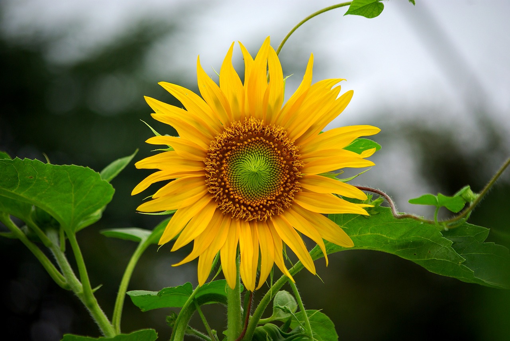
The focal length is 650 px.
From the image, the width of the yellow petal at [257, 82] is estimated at 14 millimeters.
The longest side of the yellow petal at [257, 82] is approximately 49 millimeters.
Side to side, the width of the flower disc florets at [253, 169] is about 63 millimeters.
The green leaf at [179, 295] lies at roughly 437 millimeters from the camera.
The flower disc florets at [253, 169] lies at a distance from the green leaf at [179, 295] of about 98 millimeters.
